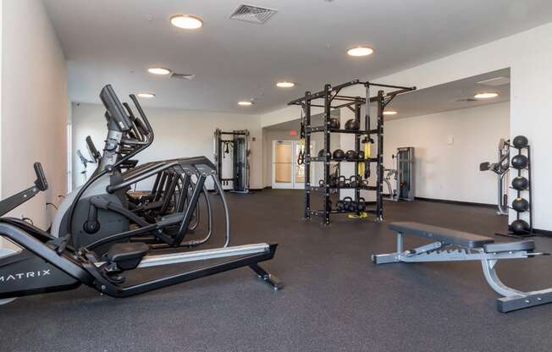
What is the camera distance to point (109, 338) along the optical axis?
1.74 m

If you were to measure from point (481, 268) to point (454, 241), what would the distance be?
77 centimetres

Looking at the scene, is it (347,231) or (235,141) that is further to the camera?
(235,141)

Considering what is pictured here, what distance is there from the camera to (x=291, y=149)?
12891 millimetres

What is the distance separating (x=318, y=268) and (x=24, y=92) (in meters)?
2.74

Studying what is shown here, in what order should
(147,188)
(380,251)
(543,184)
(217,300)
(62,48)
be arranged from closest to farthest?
1. (217,300)
2. (380,251)
3. (543,184)
4. (62,48)
5. (147,188)

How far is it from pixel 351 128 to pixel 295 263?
299cm

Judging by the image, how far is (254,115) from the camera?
11.7 metres

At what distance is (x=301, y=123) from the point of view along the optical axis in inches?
258

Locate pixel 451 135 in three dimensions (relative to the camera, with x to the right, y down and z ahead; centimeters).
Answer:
(399, -91, 827)

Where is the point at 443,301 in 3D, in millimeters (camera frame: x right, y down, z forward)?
(1037, 780, 2256)

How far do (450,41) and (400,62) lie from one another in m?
1.00

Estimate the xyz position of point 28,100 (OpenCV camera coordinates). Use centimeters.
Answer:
(-205, -63, 300)

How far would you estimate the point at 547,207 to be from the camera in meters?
4.26

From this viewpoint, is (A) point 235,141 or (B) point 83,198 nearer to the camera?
(B) point 83,198

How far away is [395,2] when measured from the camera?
359cm

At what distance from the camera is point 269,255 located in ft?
8.32

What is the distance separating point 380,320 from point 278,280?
2.57 feet

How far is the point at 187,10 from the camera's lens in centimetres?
382

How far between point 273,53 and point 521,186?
363 cm

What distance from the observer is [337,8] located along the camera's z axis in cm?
374

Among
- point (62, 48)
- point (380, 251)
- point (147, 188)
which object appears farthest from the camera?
point (147, 188)

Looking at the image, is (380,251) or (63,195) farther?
(63,195)
